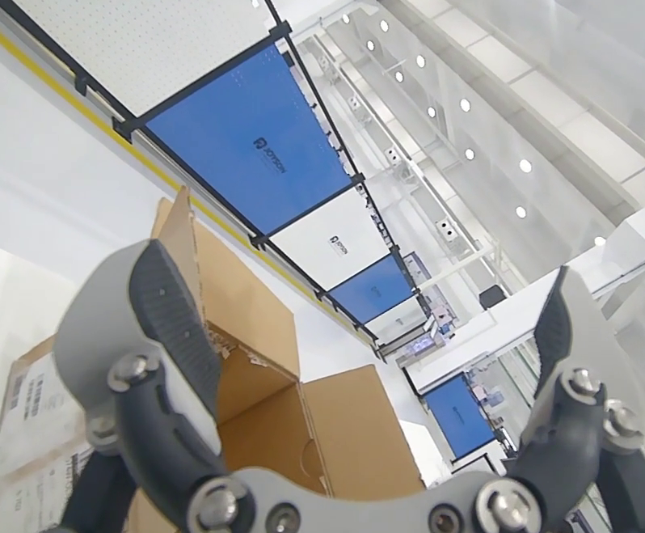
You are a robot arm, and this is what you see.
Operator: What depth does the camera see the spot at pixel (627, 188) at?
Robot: Around 654.9 centimetres
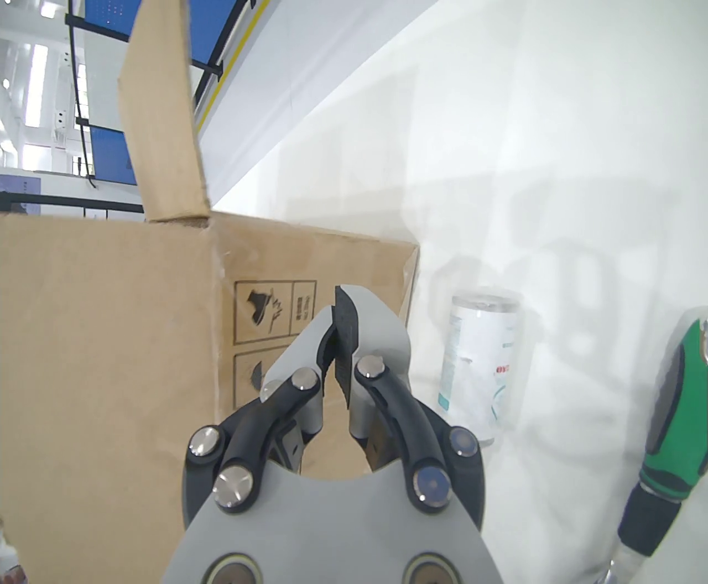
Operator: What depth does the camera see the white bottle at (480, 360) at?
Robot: Around 15.8 centimetres
